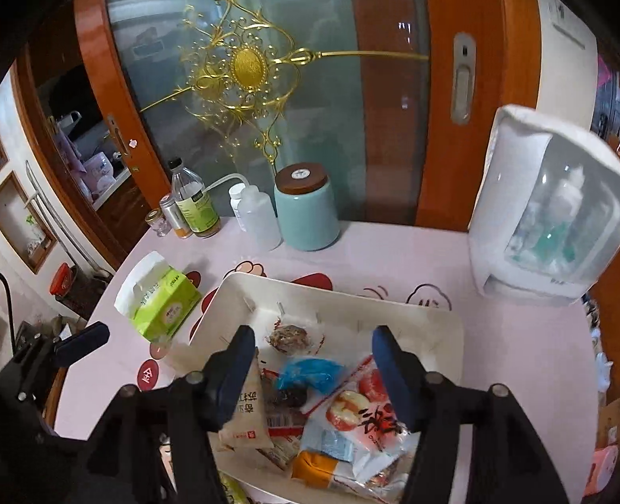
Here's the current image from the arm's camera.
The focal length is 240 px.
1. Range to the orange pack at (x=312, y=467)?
184 millimetres.
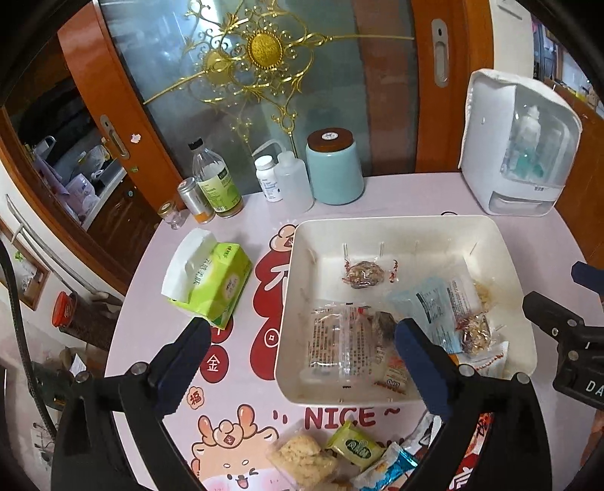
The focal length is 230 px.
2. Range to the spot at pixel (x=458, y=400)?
52 millimetres.
